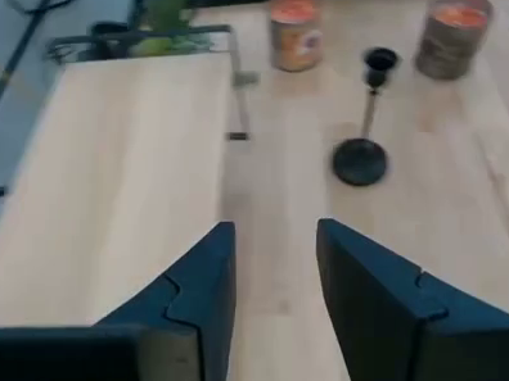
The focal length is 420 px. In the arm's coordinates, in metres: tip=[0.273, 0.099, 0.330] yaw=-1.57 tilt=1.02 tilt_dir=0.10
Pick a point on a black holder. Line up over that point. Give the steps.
Black holder: pixel (360, 157)
Going straight down, the gripper lands: below the picture
Offset right in the picture ≈ 0.096 m
Offset up in the picture ≈ 0.267 m
Picture right, in the arm's axes = (cos(yaw), sin(yaw)) = (cos(-1.57), sin(-1.57)) = (0.001, -1.000)
Picture up, in the arm's axes = (-sin(yaw), cos(yaw)) = (1.000, 0.001)
Move = offset right * picture right + offset up * picture up = 0.096 * (0.001, -1.000) + 0.267 * (1.000, 0.001) = (0.267, -0.096) m
Goal = tip + move = (0.273, 0.099) + (0.267, -0.096) = (0.540, 0.003) m
Length of the move = sqrt(0.267^2 + (-0.096)^2) = 0.284 m
Lined up before the move (within 0.02 m)? 0.284 >= 0.02, so no
